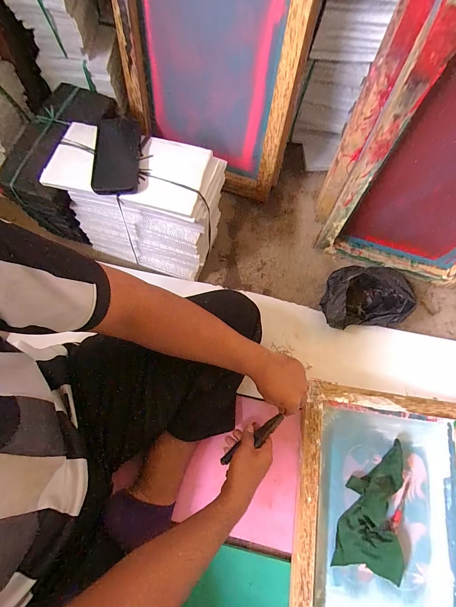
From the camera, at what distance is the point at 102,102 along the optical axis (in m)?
0.675

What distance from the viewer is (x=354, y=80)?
0.668m

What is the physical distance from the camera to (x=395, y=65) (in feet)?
1.476

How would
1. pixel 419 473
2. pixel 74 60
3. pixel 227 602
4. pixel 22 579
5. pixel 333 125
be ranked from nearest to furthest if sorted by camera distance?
pixel 22 579
pixel 227 602
pixel 419 473
pixel 74 60
pixel 333 125

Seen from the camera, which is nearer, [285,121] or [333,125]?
[285,121]

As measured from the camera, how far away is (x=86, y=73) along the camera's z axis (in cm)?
65.4

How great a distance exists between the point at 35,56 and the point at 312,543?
3.662 feet

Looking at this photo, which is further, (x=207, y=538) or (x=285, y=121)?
(x=285, y=121)

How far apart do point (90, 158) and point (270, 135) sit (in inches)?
15.00

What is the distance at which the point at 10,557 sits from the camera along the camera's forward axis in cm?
28.4

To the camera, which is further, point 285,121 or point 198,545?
point 285,121

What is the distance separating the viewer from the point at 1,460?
0.308m

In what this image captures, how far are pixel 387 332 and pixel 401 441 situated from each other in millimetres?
240

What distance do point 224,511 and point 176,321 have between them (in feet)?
0.939

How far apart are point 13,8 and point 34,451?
0.774 metres

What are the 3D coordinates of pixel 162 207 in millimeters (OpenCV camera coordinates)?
(-115, -167, 523)

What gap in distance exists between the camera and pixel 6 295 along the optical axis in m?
0.270

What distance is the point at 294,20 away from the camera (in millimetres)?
515

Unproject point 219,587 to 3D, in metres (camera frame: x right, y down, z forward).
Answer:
(-0.015, 0.544, 0.492)

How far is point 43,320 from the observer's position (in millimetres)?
307

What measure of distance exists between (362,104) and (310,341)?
0.467 meters

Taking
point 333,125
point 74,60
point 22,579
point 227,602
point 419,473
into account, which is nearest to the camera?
point 22,579

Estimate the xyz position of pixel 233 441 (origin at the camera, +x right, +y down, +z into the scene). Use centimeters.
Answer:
(1.1, 28.2, 54.5)
